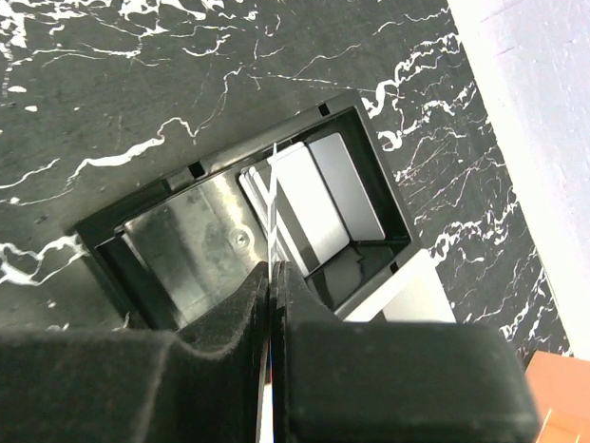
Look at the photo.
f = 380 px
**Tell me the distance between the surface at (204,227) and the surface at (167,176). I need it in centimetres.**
8.8cm

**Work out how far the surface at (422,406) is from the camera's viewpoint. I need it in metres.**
0.030m

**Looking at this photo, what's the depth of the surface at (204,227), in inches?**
10.1in

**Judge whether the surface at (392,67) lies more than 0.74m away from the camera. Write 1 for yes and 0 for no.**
0

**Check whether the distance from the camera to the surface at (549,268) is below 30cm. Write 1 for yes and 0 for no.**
0

